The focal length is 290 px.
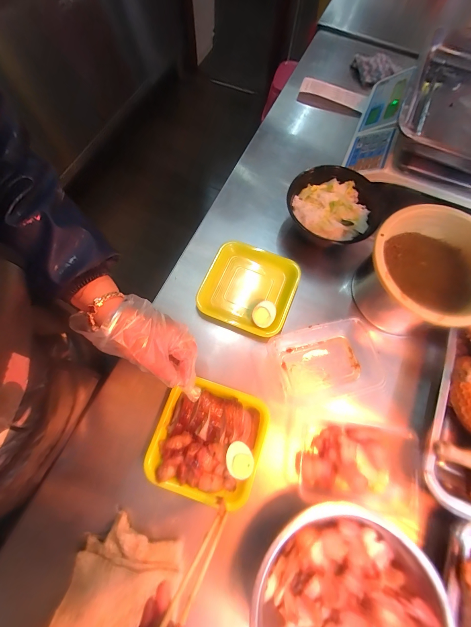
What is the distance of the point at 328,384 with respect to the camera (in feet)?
1.540

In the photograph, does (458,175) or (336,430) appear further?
(458,175)

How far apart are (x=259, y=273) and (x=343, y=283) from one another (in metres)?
0.165

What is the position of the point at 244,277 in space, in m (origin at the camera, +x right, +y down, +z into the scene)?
(0.016, -0.065, 0.519)

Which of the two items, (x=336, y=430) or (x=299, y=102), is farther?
(x=299, y=102)

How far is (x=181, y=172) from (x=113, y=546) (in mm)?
2026

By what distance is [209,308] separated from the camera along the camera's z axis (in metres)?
0.484

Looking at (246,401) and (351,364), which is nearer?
(246,401)

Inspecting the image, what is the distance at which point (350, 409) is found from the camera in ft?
1.548

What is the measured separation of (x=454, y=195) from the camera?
52.9 cm

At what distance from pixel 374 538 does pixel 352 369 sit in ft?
0.737

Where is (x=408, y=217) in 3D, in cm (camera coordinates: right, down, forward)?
(27.6, -15.2, 45.3)

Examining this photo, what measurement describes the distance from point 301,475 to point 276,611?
0.163 meters

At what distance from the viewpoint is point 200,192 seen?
1828 millimetres

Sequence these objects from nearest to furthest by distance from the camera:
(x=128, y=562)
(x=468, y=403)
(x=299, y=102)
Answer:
(x=128, y=562) < (x=468, y=403) < (x=299, y=102)

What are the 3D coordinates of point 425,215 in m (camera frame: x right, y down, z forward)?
(0.296, -0.152, 0.444)

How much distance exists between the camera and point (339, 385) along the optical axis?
0.473m

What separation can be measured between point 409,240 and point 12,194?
543mm

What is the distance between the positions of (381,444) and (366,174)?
19.40 inches

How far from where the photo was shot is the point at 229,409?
41.7cm

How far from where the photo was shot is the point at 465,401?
42.0 centimetres

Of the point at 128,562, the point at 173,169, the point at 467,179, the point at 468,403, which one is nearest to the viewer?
the point at 128,562

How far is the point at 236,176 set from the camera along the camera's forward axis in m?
0.622
